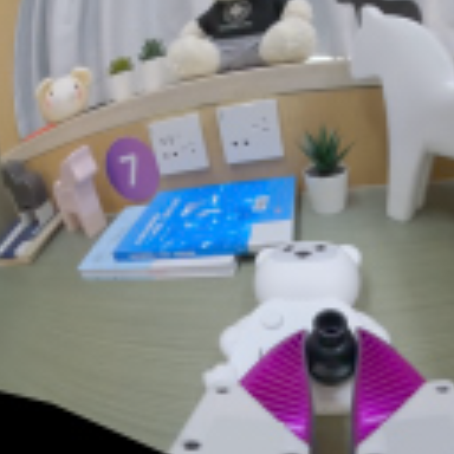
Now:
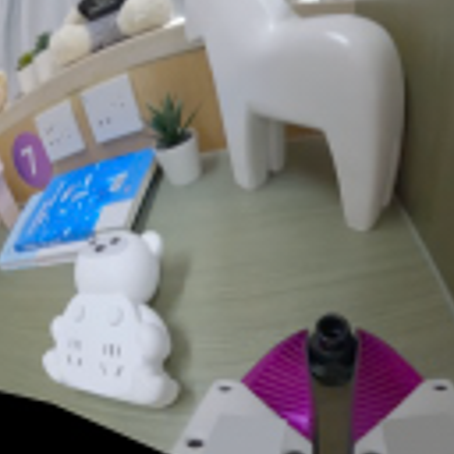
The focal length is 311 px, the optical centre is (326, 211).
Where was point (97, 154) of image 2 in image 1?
[222, 175]
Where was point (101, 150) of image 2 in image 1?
[227, 172]
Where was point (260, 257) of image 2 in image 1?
[433, 275]
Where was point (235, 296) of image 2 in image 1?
[422, 306]
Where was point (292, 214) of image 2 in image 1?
[448, 242]
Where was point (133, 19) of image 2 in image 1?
[284, 46]
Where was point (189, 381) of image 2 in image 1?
hidden
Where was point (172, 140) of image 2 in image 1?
[325, 170]
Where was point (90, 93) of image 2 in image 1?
[228, 111]
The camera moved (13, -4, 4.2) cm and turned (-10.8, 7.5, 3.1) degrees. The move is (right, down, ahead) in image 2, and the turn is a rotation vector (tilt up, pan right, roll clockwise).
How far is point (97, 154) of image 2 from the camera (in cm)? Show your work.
Same point in image 1: (222, 175)
Lens distortion: too large to triangulate
Depth ≈ 37.3 cm
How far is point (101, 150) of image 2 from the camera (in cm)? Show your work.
Same point in image 1: (227, 172)
Lens distortion: too large to triangulate
Depth ≈ 37.2 cm
